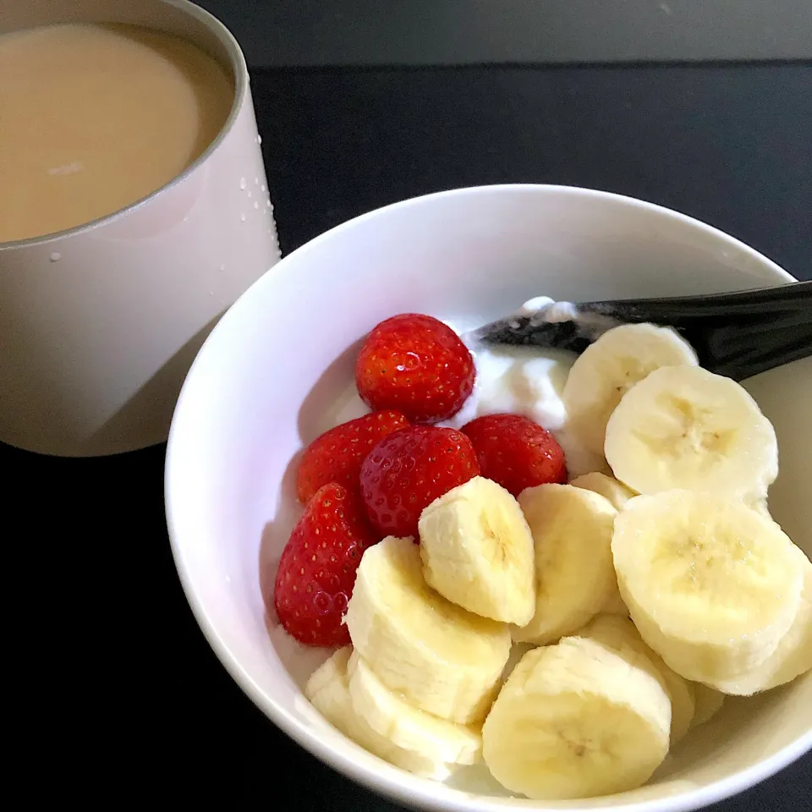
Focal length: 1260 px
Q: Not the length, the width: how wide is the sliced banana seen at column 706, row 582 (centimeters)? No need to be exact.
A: Approx. 3 centimeters
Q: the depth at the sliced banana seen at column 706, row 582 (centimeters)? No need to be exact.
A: Approx. 20 centimeters
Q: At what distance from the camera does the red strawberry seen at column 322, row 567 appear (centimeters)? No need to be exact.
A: Approx. 22 centimeters
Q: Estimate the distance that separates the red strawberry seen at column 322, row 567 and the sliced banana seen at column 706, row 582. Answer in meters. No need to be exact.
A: Approx. 0.06 meters
